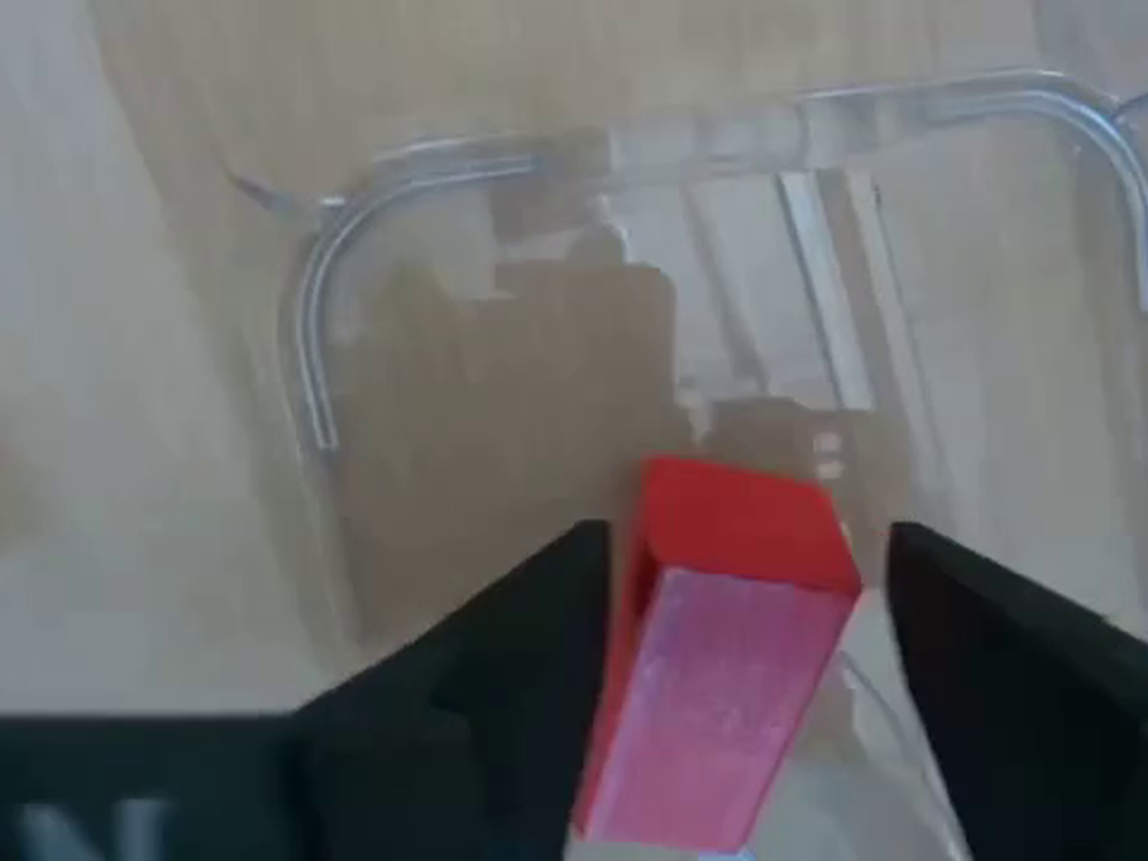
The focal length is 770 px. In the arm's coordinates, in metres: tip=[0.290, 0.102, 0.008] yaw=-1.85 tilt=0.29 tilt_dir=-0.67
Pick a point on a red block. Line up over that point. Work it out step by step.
Red block: at (716, 634)
Spot straight below the gripper: (750, 553)
Offset right in the picture ≈ -0.007 m
Offset up in the picture ≈ -0.007 m
Picture right, in the arm's axes = (cos(yaw), sin(yaw)) = (cos(-1.85), sin(-1.85)) = (-0.276, -0.961)
Picture up, in the arm's axes = (-sin(yaw), cos(yaw)) = (0.961, -0.276)
Move = offset right * picture right + offset up * picture up = -0.007 * (-0.276, -0.961) + (-0.007) * (0.961, -0.276) = (-0.005, 0.009) m
Goal = tip + move = (0.290, 0.102) + (-0.005, 0.009) = (0.285, 0.111) m
Length of the move = sqrt((-0.005)^2 + 0.009^2) = 0.010 m
Lined up before the move (within 0.02 m)? 0.010 < 0.02, so yes
